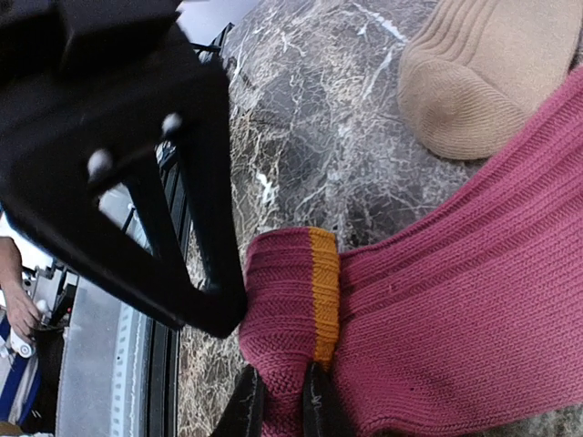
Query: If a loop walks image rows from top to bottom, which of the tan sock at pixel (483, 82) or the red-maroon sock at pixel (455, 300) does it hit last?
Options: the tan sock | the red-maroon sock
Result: the red-maroon sock
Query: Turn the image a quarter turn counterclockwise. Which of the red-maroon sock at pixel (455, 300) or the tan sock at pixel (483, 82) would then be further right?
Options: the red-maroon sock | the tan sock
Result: the red-maroon sock
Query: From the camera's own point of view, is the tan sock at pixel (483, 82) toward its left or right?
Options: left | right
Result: right
